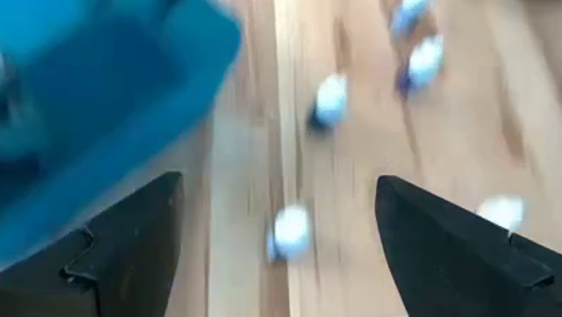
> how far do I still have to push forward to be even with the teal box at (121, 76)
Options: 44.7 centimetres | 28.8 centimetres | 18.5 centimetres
18.5 centimetres
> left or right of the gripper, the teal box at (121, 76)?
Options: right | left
left
